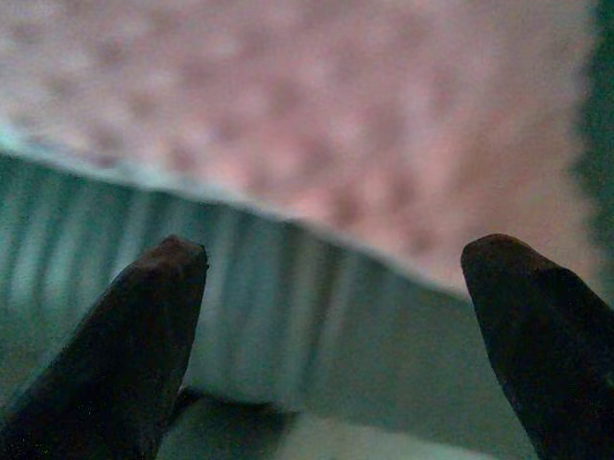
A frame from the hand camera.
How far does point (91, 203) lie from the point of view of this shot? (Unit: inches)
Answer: 6.3
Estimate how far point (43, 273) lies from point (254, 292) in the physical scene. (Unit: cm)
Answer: 9.2
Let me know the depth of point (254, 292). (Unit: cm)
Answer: 14.8
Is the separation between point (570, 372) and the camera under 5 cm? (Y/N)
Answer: N
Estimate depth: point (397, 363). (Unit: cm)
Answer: 14.4
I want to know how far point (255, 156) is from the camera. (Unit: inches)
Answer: 4.8
